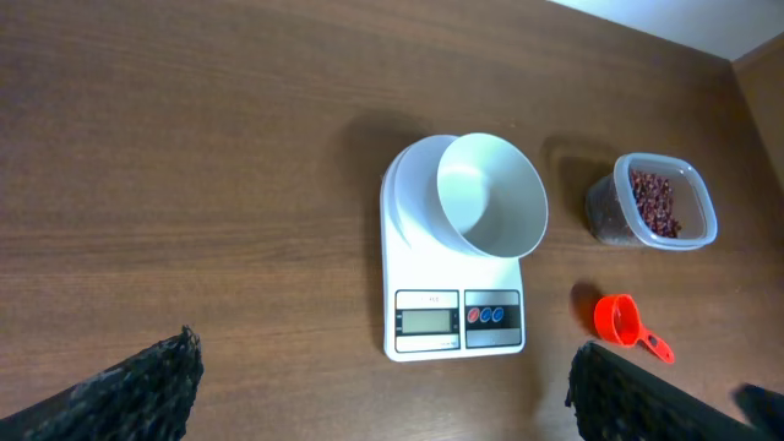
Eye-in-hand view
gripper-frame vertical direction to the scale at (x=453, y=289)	down
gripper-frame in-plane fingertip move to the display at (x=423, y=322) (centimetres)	right by 2.8, down by 17.2
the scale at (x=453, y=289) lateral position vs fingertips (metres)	right by 0.059
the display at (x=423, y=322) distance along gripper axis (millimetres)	216
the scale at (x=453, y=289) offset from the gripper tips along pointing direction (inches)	9.6
